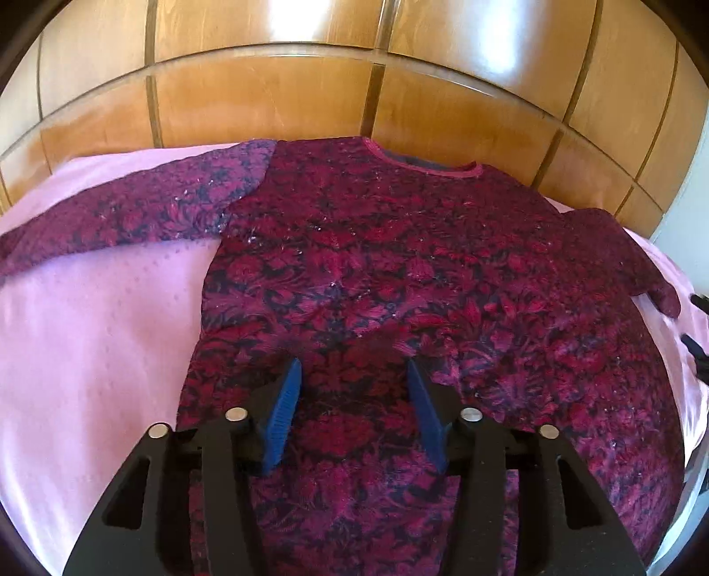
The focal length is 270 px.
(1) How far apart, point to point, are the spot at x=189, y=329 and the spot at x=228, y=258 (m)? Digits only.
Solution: 0.046
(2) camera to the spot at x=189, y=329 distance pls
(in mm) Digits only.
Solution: 129
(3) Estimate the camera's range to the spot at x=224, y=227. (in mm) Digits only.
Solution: 168
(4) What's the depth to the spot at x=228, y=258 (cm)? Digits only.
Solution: 14.5
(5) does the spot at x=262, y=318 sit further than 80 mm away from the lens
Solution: yes
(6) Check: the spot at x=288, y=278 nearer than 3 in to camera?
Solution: no
